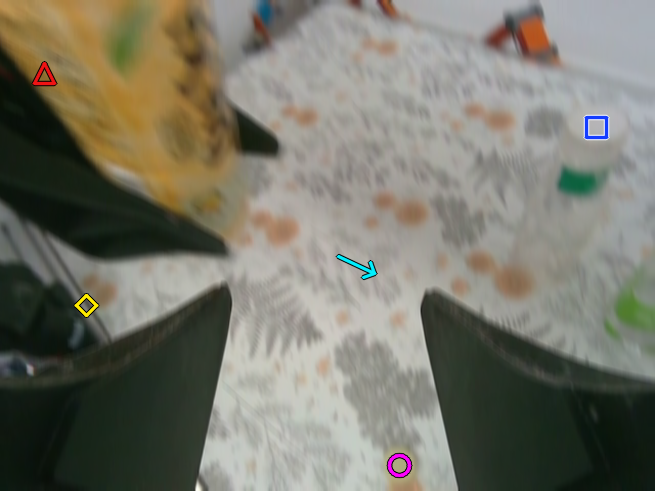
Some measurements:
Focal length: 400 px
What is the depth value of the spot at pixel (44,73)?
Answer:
11.7 cm
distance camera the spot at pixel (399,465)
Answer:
37.2 cm
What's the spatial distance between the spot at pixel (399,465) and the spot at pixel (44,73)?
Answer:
39.1 cm
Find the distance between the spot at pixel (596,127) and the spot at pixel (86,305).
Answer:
61.8 cm
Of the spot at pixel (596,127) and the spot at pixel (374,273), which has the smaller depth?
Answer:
the spot at pixel (596,127)
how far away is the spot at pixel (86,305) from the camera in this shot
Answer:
55.8 cm
